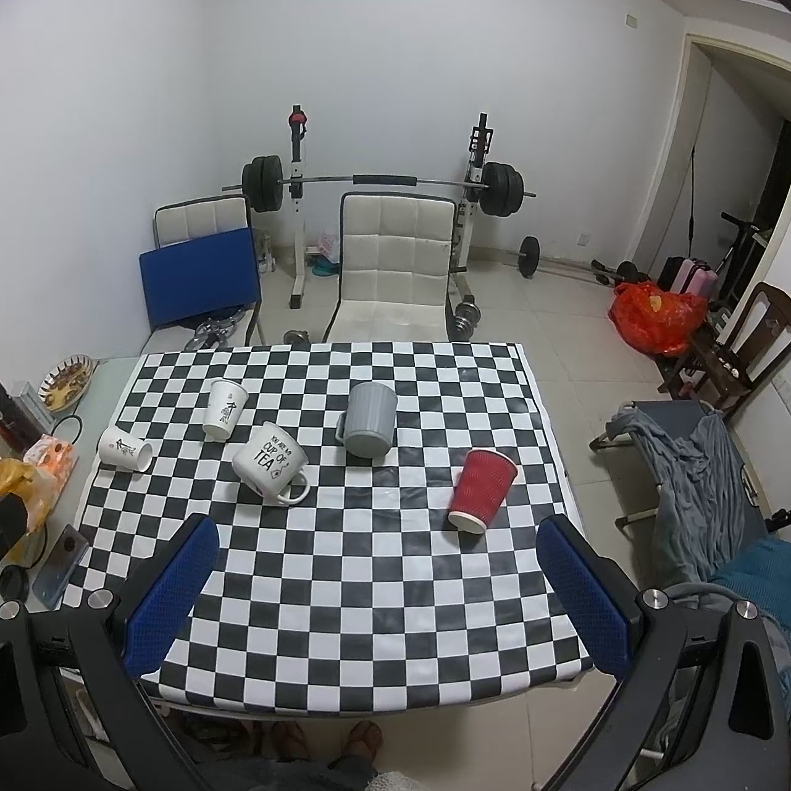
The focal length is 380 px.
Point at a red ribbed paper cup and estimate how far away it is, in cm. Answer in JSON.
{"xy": [488, 474], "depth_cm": 55.0}
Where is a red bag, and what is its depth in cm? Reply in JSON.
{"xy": [656, 321], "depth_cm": 181.8}
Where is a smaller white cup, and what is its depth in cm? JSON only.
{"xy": [227, 399], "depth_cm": 64.0}
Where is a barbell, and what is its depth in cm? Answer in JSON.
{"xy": [502, 192], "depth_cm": 175.4}
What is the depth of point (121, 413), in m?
0.68
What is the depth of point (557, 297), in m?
2.36
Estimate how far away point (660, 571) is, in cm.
101.0
